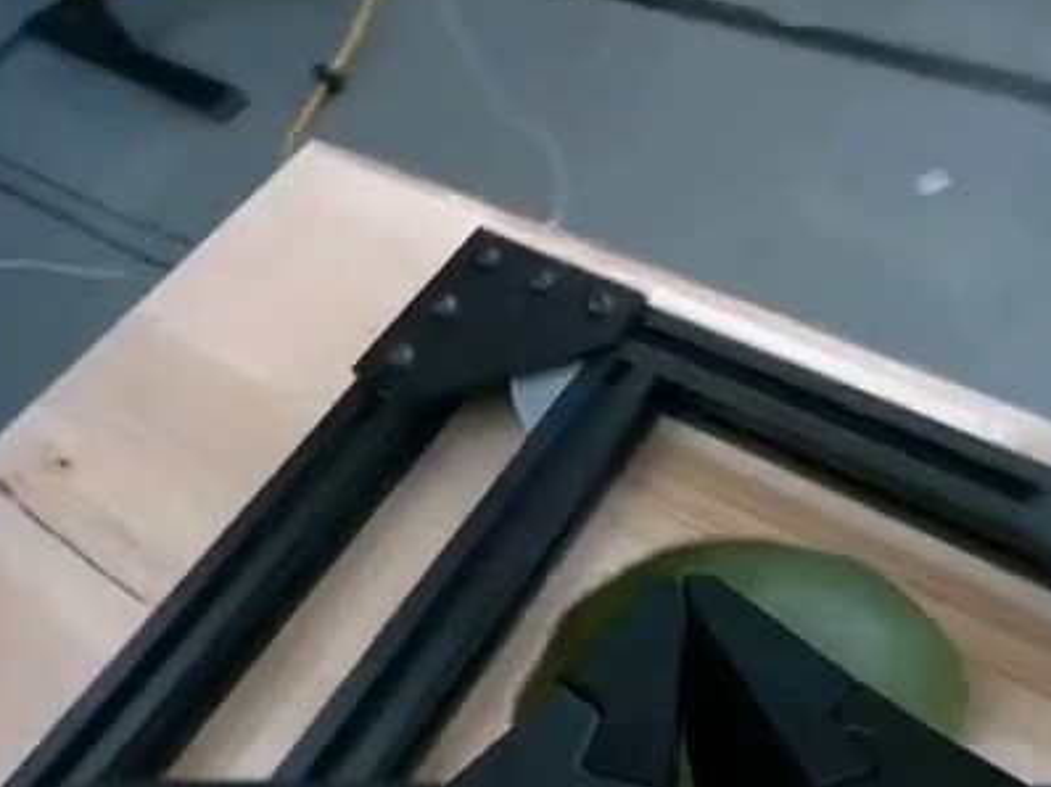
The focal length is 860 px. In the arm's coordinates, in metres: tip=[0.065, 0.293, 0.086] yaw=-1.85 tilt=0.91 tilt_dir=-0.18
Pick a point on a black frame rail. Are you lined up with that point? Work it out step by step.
Black frame rail: pixel (513, 315)
Spot straight below the gripper: (716, 778)
Gap right in the image: about -0.048 m
Gap up in the image: about 0.121 m
Image right, in the arm's axes = (cos(yaw), sin(yaw)) = (cos(-1.85), sin(-1.85)) = (-0.276, -0.961)
Image up, in the arm's axes = (-sin(yaw), cos(yaw)) = (0.961, -0.276)
Move = gap right * image right + gap up * image up = -0.048 * (-0.276, -0.961) + 0.121 * (0.961, -0.276) = (0.130, 0.013) m
Target = tip + move = (0.065, 0.293) + (0.130, 0.013) = (0.195, 0.306) m
Length of the move = sqrt(0.130^2 + 0.013^2) = 0.131 m
Lined up (within 0.02 m)? 0.131 >= 0.02, so no
